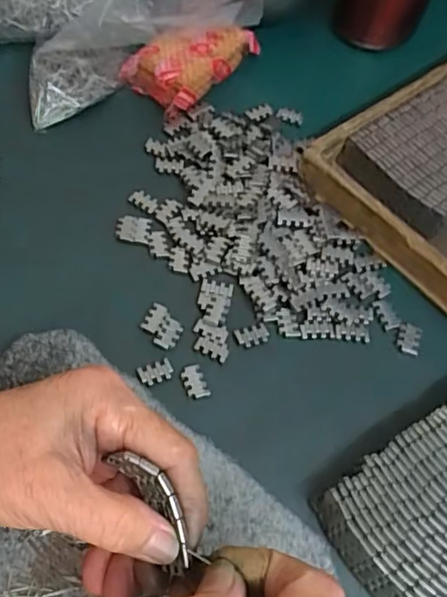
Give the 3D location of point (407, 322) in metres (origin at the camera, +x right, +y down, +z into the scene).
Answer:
(0.107, 0.018, 0.376)

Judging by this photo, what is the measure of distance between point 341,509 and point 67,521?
0.15 meters

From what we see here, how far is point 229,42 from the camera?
18.46 inches

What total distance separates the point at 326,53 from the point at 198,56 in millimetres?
124

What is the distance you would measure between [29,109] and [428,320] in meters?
0.31

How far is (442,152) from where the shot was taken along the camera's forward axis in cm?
43.4

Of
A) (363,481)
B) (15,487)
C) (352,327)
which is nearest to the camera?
(15,487)

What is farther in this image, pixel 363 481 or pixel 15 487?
pixel 363 481

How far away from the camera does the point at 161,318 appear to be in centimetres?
34.7

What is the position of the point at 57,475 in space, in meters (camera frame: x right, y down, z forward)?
(-0.061, 0.065, 0.198)

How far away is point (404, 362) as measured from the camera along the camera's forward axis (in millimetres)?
365

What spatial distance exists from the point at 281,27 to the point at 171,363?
0.32 metres

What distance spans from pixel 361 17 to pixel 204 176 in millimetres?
208

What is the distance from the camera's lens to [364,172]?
0.43 metres

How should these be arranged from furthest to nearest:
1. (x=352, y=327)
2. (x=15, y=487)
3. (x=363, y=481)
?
(x=352, y=327), (x=363, y=481), (x=15, y=487)

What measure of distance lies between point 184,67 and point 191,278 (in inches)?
6.64

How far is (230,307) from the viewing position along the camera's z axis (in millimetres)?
361

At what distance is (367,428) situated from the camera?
34.3 cm

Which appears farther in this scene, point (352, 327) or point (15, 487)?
point (352, 327)

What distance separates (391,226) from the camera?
0.39 meters

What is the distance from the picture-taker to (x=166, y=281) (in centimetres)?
36.9

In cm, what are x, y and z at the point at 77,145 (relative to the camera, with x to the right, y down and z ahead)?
(-11.0, -11.1, 43.1)
